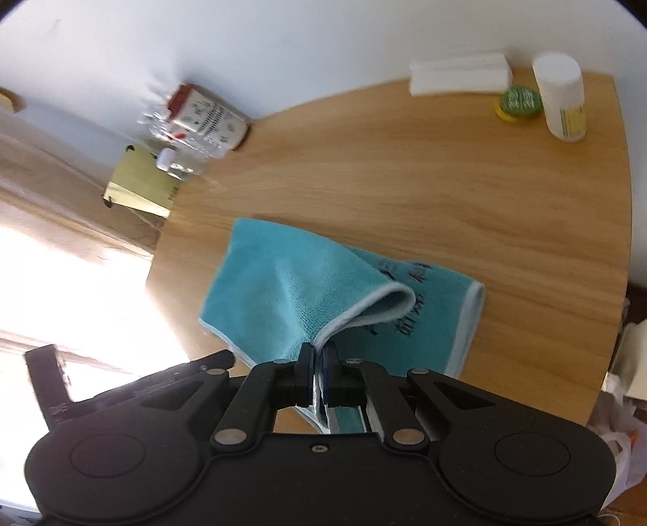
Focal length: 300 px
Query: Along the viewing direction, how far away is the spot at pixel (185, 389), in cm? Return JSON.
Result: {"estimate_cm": 8}
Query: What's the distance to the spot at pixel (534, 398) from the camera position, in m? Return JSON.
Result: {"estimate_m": 0.16}
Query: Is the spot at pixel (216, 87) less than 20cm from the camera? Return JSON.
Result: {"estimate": false}
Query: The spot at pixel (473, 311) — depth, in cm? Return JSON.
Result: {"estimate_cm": 20}
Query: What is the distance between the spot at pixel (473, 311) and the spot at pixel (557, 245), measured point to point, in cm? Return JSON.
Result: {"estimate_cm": 9}
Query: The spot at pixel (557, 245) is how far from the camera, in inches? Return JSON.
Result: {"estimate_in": 7}
